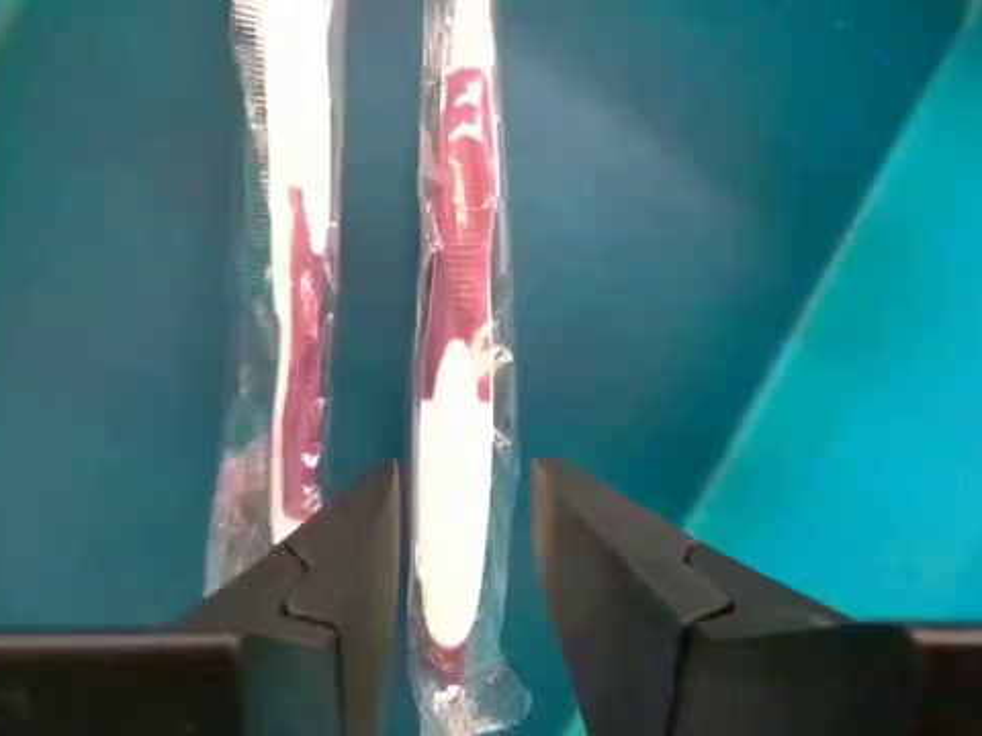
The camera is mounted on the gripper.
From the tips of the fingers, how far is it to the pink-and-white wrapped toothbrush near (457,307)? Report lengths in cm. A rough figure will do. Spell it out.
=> three centimetres
